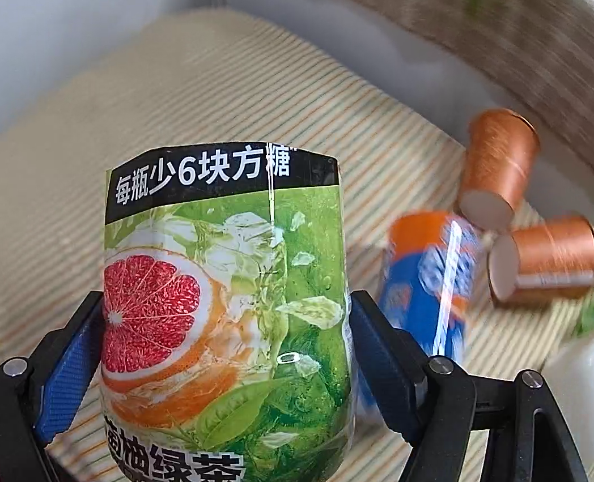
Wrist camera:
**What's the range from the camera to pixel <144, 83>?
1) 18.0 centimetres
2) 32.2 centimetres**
2

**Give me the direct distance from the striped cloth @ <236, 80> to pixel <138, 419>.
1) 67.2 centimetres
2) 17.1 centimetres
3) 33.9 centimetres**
3

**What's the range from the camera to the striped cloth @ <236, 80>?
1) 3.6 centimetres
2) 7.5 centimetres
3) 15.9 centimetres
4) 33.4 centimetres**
4

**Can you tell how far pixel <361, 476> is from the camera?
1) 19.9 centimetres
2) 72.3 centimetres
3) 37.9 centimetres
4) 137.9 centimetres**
1

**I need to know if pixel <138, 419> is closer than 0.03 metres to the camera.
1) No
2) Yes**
1

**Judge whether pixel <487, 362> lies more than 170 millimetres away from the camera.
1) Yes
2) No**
1

